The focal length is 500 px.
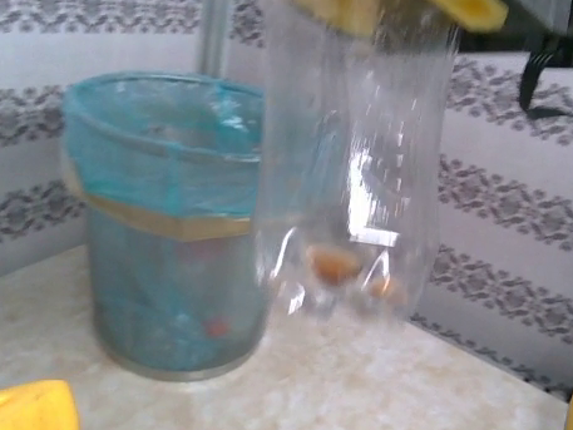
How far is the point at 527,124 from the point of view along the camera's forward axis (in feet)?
2.086

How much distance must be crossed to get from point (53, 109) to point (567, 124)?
66.6 cm

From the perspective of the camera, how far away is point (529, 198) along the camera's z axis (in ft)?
2.166

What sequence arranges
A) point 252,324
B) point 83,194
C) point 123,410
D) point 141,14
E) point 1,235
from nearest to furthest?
1. point 83,194
2. point 123,410
3. point 252,324
4. point 1,235
5. point 141,14

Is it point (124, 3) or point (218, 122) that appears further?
point (124, 3)

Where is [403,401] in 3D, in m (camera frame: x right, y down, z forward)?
(0.142, 0.228, 0.586)

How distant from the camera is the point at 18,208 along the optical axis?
2.209 ft

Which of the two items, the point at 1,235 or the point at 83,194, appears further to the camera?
the point at 1,235

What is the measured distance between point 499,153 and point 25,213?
651mm

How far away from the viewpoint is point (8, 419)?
0.253 feet

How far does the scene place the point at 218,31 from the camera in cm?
82.6

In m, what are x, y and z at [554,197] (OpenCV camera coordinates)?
(0.363, -0.024, 0.644)

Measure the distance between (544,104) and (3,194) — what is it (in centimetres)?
70.4

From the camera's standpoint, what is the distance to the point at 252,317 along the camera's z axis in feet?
1.814

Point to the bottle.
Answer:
(352,176)

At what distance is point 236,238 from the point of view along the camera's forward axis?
47.1 cm

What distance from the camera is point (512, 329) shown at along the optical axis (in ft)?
2.384

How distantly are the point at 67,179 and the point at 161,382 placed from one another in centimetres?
24.1
